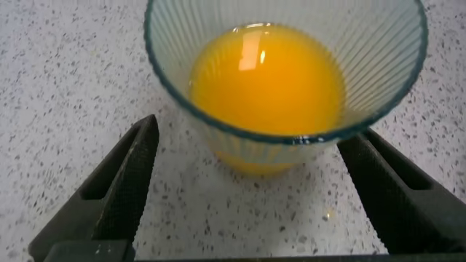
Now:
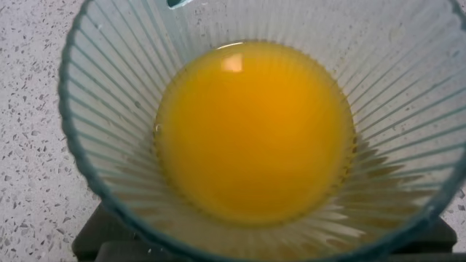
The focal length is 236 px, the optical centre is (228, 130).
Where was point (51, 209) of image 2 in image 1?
[89, 155]
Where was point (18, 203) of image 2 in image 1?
[61, 150]
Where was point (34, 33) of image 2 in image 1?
[62, 8]
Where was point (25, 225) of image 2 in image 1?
[68, 167]
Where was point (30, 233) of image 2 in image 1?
[74, 174]
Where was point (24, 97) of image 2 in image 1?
[58, 64]
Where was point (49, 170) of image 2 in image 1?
[85, 124]
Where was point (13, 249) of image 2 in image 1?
[61, 186]
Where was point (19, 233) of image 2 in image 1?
[64, 173]
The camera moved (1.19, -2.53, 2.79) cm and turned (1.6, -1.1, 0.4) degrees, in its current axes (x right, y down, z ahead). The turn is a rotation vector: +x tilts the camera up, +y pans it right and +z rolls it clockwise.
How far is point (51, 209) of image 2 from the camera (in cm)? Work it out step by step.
In image 1: (89, 155)
Lens distortion: small
With the camera's turn undone = (89, 155) rotated by (-1.6, 1.1, -0.4) degrees = (95, 162)
Parallax in y = 162 − 209 = -47 px
Pixels from centre = 162 − 130 = 32 px
Depth = (focal length × move down − pixels from centre × move ahead) / parallax = (236 × (-2.53) − 32 × 2.79) / (-47) = (-597.08 − 89.28) / (-47) = -686.36 / (-47) = 14.6 cm
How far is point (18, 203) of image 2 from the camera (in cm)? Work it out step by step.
In image 1: (61, 150)
Lens distortion: small
With the camera's turn undone = (61, 150) rotated by (-1.6, 1.1, -0.4) degrees = (67, 157)
Parallax in x = 67 − 18 = 49 px
Pixels from centre = 67 − 228 = -161 px
Depth = (focal length × move right − pixels from centre × move ahead) / parallax = (236 × 1.19 − (-161) × 2.79) / 49 = (280.84 − (-449.19)) / 49 = 730.03 / 49 = 14.9 cm
